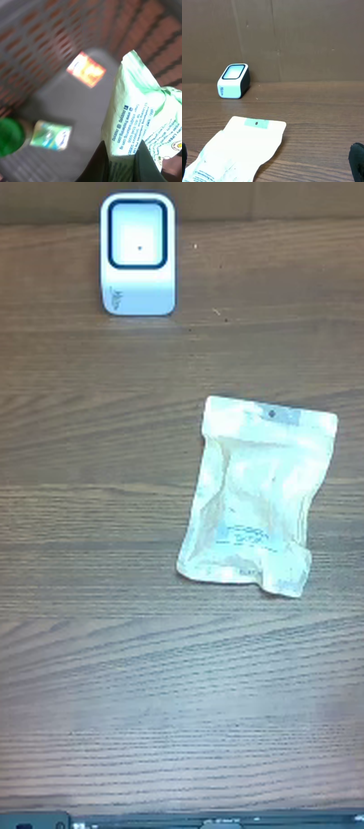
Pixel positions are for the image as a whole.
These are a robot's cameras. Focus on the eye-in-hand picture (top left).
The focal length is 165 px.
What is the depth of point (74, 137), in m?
0.39
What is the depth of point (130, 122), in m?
0.07
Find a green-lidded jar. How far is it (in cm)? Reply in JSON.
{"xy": [1, 136], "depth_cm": 29.1}
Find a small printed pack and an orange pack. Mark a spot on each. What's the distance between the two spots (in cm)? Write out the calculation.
Small printed pack: at (52, 136), depth ~ 36.3 cm
Orange pack: at (86, 70), depth ~ 41.8 cm
Gap in the image plane ~ 16.9 cm
Depth gap = 41.8 - 36.3 = 5.5 cm
Straight-line distance = sqrt(gap in the image plane**2 + depth gap**2) = sqrt(16.9**2 + 5.5**2) = 17.8 cm
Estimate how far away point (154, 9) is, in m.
0.23
